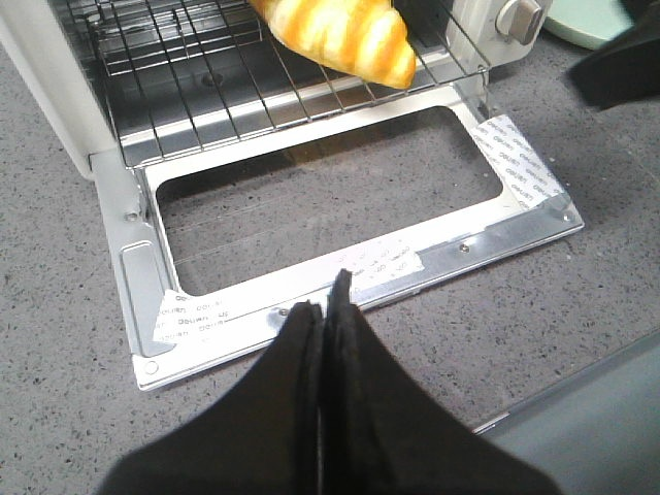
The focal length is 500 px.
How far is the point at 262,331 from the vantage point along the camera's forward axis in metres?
0.282

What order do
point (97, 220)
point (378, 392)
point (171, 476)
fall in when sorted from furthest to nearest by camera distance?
point (97, 220)
point (378, 392)
point (171, 476)

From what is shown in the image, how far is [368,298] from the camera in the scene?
0.964ft

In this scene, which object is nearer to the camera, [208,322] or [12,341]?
[208,322]

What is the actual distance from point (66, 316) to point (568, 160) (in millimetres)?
378

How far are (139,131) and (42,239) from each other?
0.099m

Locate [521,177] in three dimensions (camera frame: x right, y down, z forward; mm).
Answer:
(128, -32, 342)

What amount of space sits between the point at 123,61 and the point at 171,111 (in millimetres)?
71

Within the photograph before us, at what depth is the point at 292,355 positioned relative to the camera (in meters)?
0.093

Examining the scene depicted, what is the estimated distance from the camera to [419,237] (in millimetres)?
318

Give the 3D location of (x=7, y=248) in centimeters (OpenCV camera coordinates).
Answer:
(-21.8, 1.6, 34.4)

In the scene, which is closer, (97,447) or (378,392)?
(378,392)

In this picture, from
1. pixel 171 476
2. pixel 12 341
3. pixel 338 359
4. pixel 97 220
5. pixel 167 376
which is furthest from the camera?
pixel 97 220

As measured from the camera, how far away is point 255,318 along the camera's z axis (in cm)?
28.6

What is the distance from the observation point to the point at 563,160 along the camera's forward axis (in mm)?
401

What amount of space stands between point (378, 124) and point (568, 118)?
160 mm

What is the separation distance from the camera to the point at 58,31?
25.8cm

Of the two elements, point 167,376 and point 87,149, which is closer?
point 167,376

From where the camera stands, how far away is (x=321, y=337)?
0.116 metres

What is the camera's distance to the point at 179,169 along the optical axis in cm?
33.7

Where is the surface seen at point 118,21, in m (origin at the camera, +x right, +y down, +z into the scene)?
(-0.168, -0.161, 0.403)

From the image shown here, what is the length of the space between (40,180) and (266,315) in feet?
0.706

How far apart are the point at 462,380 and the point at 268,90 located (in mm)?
240
